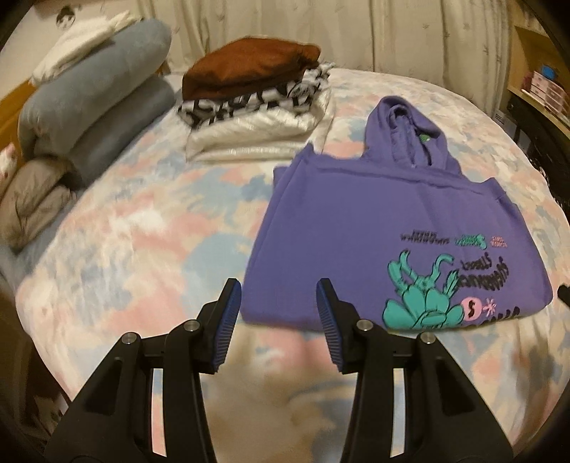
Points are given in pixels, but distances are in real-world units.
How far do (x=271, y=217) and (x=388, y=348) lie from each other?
0.737 ft

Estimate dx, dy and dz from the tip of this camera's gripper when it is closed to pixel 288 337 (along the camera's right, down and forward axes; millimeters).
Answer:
(8, 76, 67)

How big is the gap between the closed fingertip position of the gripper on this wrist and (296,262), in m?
0.11

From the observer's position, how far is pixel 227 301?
0.316 feet

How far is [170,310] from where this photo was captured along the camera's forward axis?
0.715 ft

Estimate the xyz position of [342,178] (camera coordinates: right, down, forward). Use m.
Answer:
(0.094, -0.072, 0.318)

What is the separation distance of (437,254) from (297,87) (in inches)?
13.64

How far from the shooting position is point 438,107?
667 mm

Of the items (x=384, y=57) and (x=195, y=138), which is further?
(x=384, y=57)

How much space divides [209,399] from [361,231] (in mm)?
253

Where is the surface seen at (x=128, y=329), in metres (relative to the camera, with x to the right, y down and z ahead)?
(-0.185, 0.126, 0.198)

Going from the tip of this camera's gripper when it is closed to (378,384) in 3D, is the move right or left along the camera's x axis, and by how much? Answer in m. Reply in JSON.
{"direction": "right", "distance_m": 0.029}

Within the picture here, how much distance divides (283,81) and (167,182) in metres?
0.28

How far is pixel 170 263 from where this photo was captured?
0.26 m

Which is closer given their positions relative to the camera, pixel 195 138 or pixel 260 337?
pixel 260 337

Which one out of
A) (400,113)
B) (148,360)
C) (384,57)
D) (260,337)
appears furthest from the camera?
(384,57)

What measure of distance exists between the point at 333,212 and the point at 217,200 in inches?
6.92

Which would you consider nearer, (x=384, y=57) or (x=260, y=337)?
(x=260, y=337)

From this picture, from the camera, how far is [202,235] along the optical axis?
0.29 m

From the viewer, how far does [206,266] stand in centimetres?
25.5

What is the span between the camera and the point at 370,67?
1025mm

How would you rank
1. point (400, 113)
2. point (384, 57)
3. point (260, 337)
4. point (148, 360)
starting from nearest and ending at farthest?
point (148, 360), point (260, 337), point (400, 113), point (384, 57)

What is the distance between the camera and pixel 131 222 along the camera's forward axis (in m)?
0.31

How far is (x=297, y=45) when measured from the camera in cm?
37.1

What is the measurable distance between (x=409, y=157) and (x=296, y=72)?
28.2 centimetres

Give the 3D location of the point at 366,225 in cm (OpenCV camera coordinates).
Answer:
(10.7, -0.1, 25.9)

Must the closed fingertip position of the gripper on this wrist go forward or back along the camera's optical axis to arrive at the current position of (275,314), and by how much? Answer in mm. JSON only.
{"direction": "forward", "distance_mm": 72}
